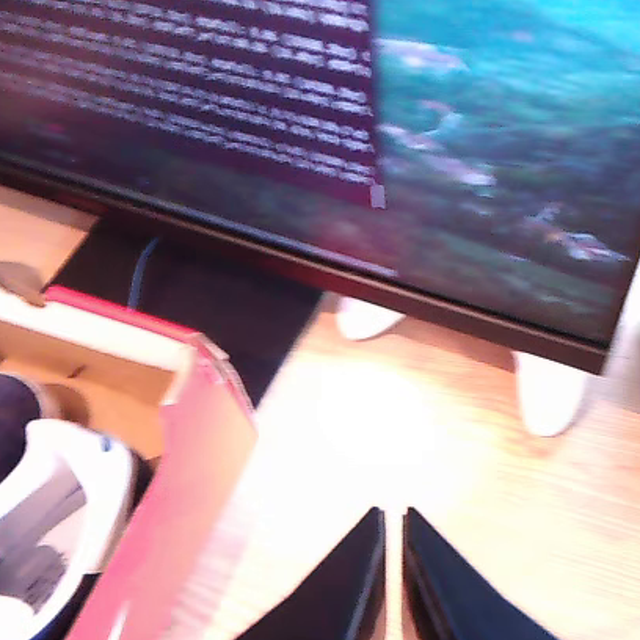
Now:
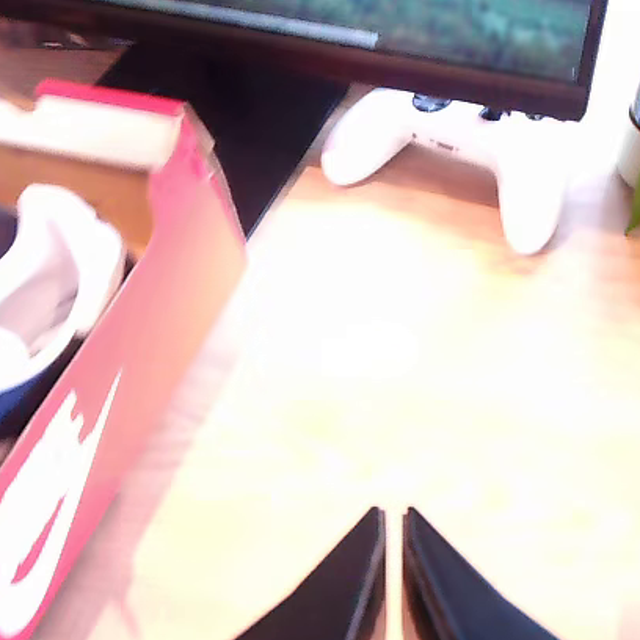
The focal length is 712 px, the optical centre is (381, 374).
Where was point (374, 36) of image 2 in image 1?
[390, 271]
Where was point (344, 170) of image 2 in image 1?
[360, 328]
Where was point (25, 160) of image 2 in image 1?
[37, 337]
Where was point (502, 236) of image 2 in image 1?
[520, 408]
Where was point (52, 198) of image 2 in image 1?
[58, 431]
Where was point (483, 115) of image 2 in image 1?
hidden
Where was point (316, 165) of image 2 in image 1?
[329, 313]
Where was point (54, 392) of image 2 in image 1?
out of view
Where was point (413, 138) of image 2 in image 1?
hidden
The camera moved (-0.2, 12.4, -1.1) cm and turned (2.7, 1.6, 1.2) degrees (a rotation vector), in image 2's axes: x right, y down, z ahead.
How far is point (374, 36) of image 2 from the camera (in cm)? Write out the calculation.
In image 1: (390, 271)
Lens distortion: small
Corrected for the turn = (390, 271) rotated by (-2.7, -1.6, -1.2) degrees = (368, 305)
Parallax in y = 305 - 36 = 269 px
Pixels from centre = 305 - 374 = -69 px
Depth = (focal length * move down - pixels from centre * move ahead) / parallax = (712 * 12.4 - (-69) * (-1.1)) / 269 = (8828.8 - 75.9) / 269 = 8752.9 / 269 = 32.5 cm
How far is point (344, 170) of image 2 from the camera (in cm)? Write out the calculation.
In image 1: (360, 328)
Lens distortion: small
Corrected for the turn = (360, 328) rotated by (-2.7, -1.6, -1.2) degrees = (340, 362)
Parallax in y = 362 - 170 = 192 px
Pixels from centre = 362 - 374 = -12 px
Depth = (focal length * move down - pixels from centre * move ahead) / parallax = (712 * 12.4 - (-12) * (-1.1)) / 192 = (8828.8 - 13.2) / 192 = 8815.6 / 192 = 45.9 cm
